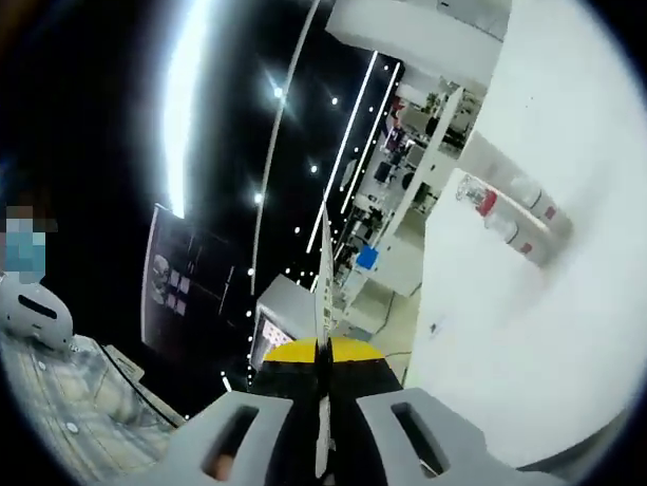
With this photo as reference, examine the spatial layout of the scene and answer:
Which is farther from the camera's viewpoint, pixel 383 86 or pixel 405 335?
pixel 383 86

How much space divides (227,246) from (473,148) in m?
0.610

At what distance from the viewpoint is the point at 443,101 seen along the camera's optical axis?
362.5 cm

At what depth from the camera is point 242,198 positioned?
10.520 feet

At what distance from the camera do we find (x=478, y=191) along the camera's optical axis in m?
0.238

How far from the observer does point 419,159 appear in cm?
379.5

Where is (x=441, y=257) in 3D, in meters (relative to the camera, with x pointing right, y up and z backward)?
(0.390, -0.048, -0.663)

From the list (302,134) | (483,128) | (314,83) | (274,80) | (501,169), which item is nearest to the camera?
(501,169)

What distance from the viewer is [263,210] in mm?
3648

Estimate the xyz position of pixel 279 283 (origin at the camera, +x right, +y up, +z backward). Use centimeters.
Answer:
(-107.5, -98.7, -528.7)

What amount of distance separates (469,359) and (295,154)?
13.397 ft

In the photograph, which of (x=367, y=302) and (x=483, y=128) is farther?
(x=367, y=302)

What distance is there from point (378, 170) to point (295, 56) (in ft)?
12.201

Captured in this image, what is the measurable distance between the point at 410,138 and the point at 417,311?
397.7cm

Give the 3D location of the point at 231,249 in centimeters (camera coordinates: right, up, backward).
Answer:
(-26.3, -2.0, -60.3)

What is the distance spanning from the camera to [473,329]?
0.313 meters

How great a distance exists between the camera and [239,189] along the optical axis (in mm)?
3048

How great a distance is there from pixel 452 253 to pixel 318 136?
4114 mm

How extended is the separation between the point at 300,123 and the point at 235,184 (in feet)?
5.220

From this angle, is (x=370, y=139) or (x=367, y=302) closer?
(x=367, y=302)

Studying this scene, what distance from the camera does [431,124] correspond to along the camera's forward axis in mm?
3275

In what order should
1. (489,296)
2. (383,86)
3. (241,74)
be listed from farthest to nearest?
(383,86), (241,74), (489,296)

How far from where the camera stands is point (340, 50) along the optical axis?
289.8cm
